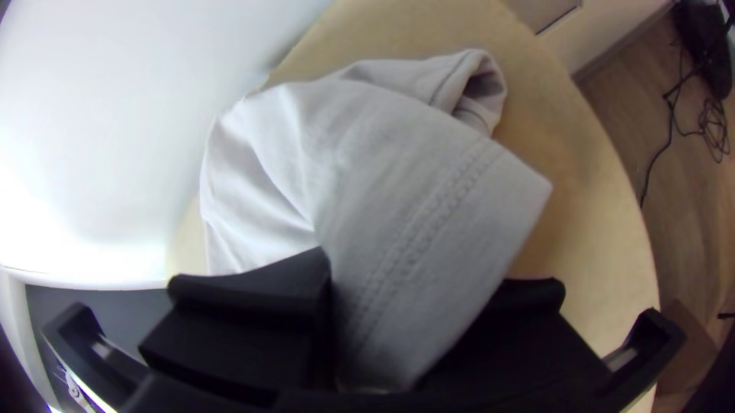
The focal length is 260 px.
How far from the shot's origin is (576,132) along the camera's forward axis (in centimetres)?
8.3

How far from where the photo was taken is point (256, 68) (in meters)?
0.27

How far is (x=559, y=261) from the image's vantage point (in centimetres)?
8.4

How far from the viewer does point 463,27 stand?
0.386 feet

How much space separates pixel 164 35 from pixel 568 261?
1.133 ft

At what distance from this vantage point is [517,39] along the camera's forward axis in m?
0.10

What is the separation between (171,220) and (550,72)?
723 millimetres

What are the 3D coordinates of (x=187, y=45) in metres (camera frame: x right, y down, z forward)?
(-0.183, -0.133, 0.200)

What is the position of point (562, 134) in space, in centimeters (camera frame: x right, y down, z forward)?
(8.3, -1.7, 8.7)

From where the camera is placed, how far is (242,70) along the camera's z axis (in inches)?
10.45

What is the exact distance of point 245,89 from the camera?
0.29 metres

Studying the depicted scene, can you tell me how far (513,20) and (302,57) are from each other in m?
0.17

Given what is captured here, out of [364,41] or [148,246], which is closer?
[364,41]

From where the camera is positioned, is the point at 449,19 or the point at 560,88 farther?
the point at 449,19

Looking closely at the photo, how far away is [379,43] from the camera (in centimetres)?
15.3

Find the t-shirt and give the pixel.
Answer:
[398,176]

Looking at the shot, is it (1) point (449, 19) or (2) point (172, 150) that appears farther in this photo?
(2) point (172, 150)

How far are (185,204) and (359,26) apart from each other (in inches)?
20.78
